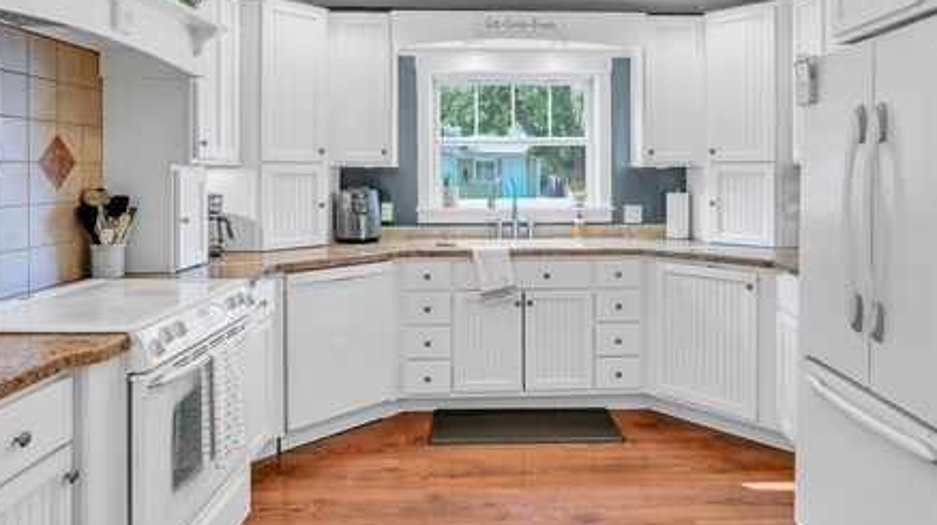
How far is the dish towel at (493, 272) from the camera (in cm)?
339.5
